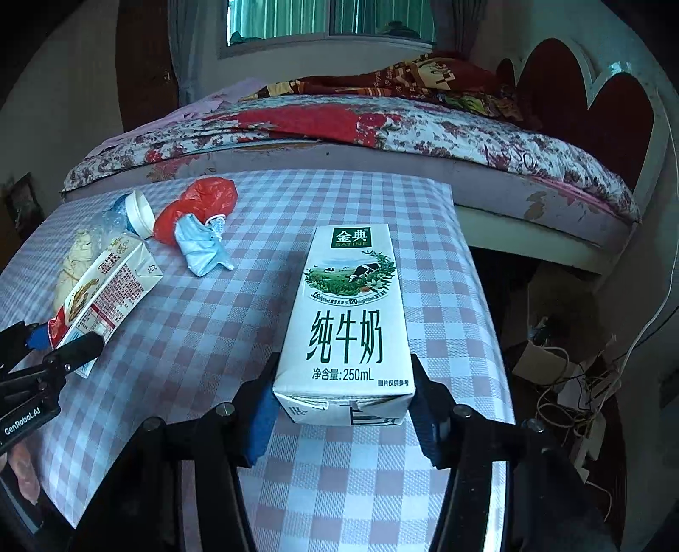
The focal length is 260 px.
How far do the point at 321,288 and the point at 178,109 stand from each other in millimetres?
1524

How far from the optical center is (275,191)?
0.332 meters

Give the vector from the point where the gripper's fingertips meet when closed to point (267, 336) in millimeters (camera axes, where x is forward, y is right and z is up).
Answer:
(45, -52, 7)

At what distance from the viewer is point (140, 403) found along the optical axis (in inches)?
5.12

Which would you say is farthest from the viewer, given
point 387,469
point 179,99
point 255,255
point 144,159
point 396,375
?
point 179,99

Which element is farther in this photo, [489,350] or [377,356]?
[489,350]

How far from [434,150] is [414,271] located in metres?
0.303

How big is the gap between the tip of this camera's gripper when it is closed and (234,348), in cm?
8.4

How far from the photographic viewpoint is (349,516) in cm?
9.4

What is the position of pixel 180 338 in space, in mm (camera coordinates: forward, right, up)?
(170, -122, -34)

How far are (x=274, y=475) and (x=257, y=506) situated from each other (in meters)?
0.021

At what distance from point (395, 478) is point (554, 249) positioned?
682 millimetres

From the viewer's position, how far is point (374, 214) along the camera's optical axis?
0.285 metres

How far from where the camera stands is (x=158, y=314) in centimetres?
18.5

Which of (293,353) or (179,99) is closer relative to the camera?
(293,353)

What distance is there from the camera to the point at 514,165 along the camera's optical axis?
383 millimetres

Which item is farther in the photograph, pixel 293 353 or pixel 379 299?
pixel 379 299

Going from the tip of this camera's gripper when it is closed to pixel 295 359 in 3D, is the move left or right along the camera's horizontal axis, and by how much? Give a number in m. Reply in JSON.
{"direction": "left", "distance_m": 0.019}

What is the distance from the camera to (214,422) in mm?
68

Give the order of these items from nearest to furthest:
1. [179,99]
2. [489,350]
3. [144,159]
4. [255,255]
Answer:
[489,350] < [255,255] < [144,159] < [179,99]

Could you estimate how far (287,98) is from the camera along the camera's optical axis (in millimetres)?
728

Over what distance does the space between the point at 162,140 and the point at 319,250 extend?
57.3 centimetres

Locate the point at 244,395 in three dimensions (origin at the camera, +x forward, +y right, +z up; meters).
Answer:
(0.085, -0.035, -0.037)

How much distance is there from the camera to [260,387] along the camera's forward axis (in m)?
0.088

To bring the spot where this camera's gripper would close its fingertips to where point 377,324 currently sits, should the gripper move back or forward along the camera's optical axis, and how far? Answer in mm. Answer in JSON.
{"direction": "back", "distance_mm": 19}

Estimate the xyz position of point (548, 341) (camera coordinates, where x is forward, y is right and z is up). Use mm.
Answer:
(605, 629, -146)

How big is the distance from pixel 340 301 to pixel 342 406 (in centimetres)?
4.9
